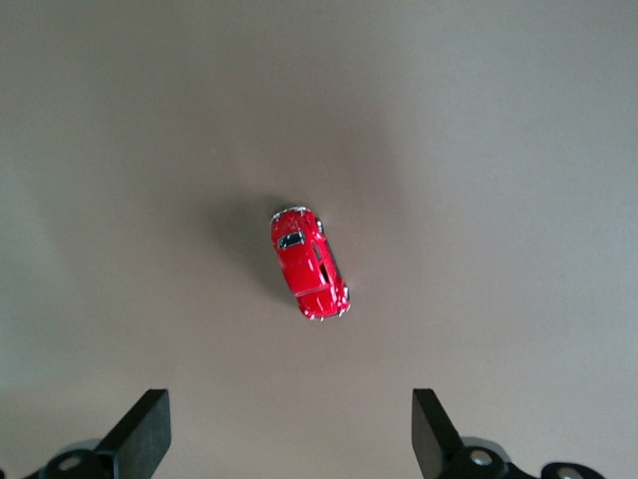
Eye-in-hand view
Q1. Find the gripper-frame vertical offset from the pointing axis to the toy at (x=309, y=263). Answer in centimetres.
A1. 2.7 up

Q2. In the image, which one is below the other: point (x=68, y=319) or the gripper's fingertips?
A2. the gripper's fingertips

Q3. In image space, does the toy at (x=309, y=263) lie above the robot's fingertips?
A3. yes

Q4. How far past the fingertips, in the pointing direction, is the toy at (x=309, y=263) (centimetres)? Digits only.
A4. 18.9

